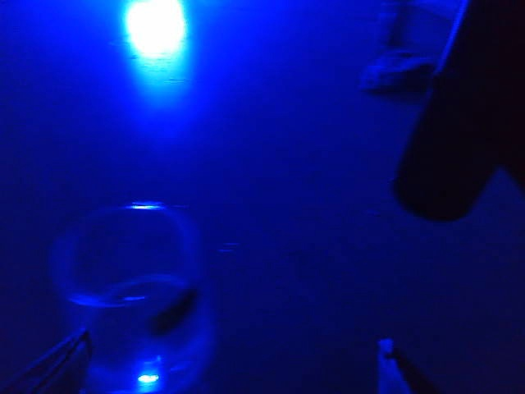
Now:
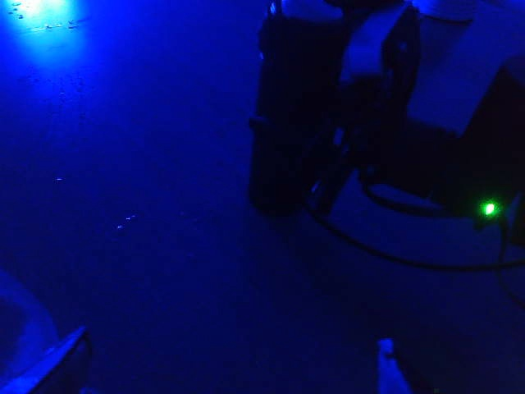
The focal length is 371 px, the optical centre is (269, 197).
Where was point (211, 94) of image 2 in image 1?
[304, 144]
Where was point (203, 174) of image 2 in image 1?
[294, 213]
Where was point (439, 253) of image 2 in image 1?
[510, 313]
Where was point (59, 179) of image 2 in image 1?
[181, 204]
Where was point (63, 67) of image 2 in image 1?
[186, 113]
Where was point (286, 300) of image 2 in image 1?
[362, 333]
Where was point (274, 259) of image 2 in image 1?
[352, 296]
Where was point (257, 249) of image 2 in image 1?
[337, 284]
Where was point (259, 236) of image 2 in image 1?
[340, 273]
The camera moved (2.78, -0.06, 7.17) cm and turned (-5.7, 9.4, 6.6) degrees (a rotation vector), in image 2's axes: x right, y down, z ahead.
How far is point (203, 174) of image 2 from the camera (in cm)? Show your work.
Match in image 1: (294, 213)
Lens distortion: small
Corrected for the turn = (294, 213) rotated by (5.7, -9.4, -6.6) degrees = (233, 177)
Shift in x = 233 - 203 = 30 px
Pixels from centre = 233 - 269 = -36 px
Depth = (focal length * move right - pixels from centre * move ahead) / shift = (371 * 2.78 - (-36) * 7.17) / 30 = (1031.38 - (-258.12)) / 30 = 1289.5 / 30 = 43.0 cm
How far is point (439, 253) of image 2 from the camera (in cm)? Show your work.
Match in image 1: (510, 313)
Lens distortion: small
Corrected for the turn = (510, 313) rotated by (5.7, -9.4, -6.6) degrees = (435, 244)
Shift in y = 244 - 253 = -9 px, too small to triangulate
Estimated depth ≈ 39.2 cm
